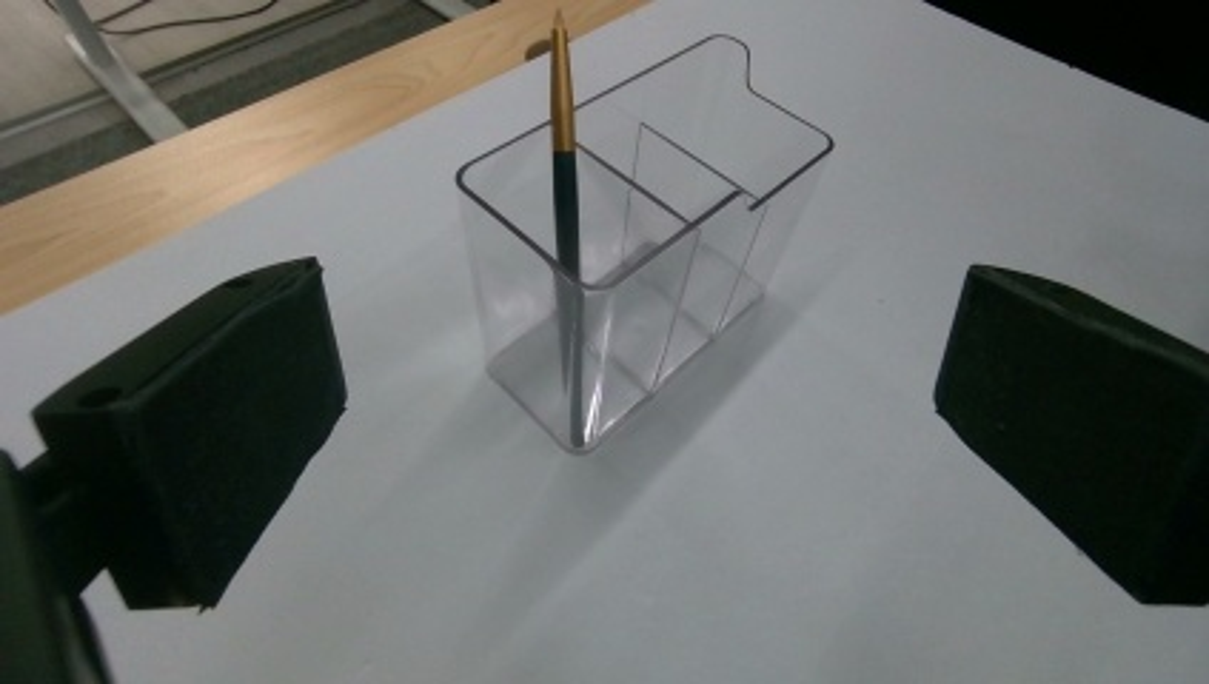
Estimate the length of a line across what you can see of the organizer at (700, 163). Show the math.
Physical span: about 14.4 cm
Edges: (484, 344), (770, 104)
Span in the image = sqrt((770 - 484)^2 + (344 - 104)^2) = 373 px
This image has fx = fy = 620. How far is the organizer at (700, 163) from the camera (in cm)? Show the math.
Depth = focal length * physical span / span in the image = 620 * 14.4 / 373 = 23.9 cm
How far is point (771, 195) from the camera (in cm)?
20.5
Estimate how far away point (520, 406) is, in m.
0.251
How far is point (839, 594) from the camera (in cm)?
21.6
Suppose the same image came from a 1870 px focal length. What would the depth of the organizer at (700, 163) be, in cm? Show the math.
Depth = focal length * physical span / span in the image = 1870 * 14.4 / 373 = 72.2 cm
